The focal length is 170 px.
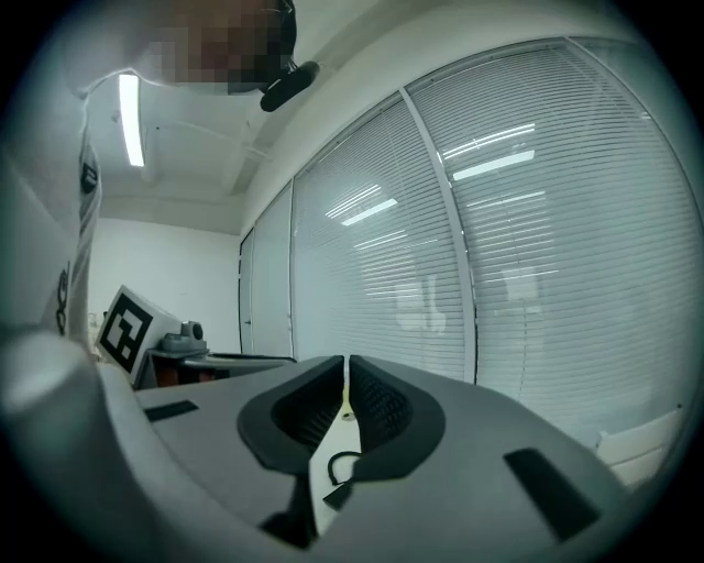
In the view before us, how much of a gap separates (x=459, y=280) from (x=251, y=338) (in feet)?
7.536

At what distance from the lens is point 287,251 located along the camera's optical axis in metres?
1.275

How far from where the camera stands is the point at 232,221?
2683 millimetres

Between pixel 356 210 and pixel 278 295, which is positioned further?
pixel 278 295

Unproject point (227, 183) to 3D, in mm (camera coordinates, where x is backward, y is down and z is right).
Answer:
(-2401, -1752, -2319)

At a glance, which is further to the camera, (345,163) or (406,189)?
(345,163)

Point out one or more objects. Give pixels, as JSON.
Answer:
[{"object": "black cord", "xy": [330, 465]}]

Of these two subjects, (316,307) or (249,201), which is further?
(249,201)

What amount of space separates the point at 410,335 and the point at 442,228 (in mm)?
408

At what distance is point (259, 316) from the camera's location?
1.676 metres

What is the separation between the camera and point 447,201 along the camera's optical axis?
0.507 meters

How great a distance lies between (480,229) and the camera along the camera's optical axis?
0.439 meters

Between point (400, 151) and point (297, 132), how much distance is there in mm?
1568

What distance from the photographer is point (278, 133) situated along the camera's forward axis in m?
1.837

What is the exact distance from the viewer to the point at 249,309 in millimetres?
2044

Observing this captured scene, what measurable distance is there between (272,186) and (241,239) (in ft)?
4.753

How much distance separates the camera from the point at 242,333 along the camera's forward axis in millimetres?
2359

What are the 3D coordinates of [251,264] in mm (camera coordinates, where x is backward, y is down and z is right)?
(-2021, -176, -1352)
